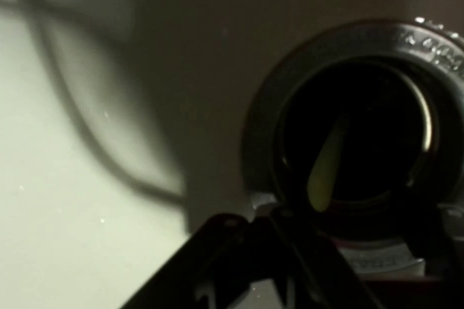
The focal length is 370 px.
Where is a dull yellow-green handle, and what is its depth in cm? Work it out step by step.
Position in the image: (325, 178)
Endpoints: (314, 209), (336, 121)
Apparent size = √((336 − 314)² + (209 − 121)²) = 91 px
Physical size ≈ 4.2 cm
Depth = focal length × physical size / apparent size = 370 × 4.2 / 91 = 17.1 cm
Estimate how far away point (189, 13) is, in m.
0.141
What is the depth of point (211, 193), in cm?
16.3
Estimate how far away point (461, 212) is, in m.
0.128
